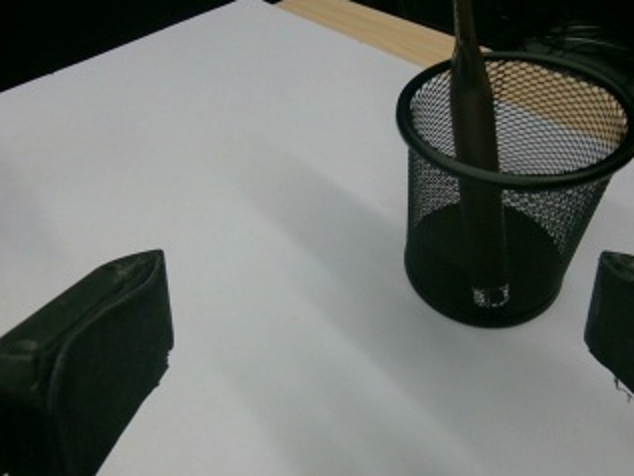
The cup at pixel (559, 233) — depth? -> About 166 mm
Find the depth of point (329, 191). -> About 291 mm
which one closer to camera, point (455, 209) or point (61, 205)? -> Point (455, 209)
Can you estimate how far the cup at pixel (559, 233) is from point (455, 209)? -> About 42 mm
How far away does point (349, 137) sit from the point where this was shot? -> About 326 mm
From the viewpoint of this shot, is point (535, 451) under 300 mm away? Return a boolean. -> True
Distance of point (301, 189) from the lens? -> About 295 mm
